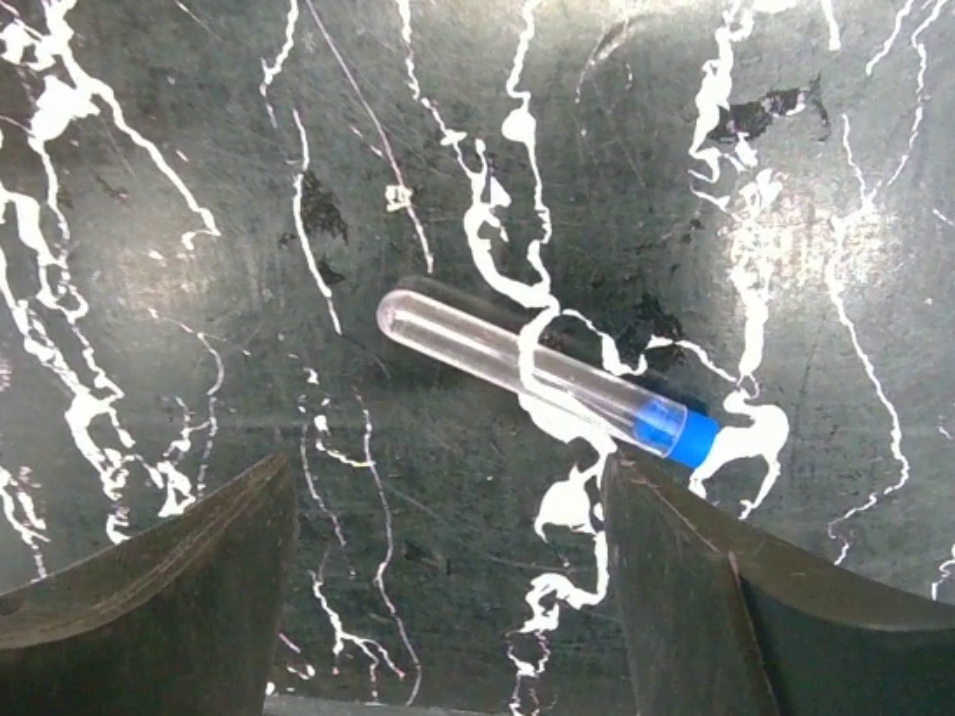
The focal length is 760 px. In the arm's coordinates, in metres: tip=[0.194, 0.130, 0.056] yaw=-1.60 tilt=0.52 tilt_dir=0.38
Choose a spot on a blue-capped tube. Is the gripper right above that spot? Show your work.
Blue-capped tube: at (419, 322)
Spot straight below the gripper: (467, 369)
Error right in the image: about -0.011 m
Error up in the image: about 0.012 m
Image right, in the arm's axes = (cos(yaw), sin(yaw)) = (cos(-1.60), sin(-1.60)) = (-0.029, -1.000)
Image up, in the arm's axes = (-sin(yaw), cos(yaw)) = (1.000, -0.029)
Move = error right * image right + error up * image up = -0.011 * (-0.029, -1.000) + 0.012 * (1.000, -0.029) = (0.012, 0.011) m
New position = tip + move = (0.194, 0.130) + (0.012, 0.011) = (0.206, 0.141) m
Distance to move = sqrt(0.012^2 + 0.011^2) = 0.016 m
Lined up (within 0.02 m)? 0.016 < 0.02, so yes
